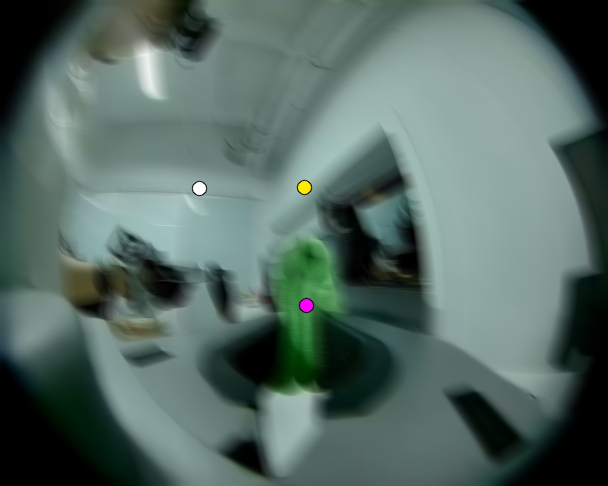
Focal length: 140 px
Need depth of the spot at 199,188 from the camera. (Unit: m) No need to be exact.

2.0

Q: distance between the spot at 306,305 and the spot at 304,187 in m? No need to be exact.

1.4

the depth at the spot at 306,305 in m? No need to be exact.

0.1

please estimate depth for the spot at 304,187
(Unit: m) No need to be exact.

1.4

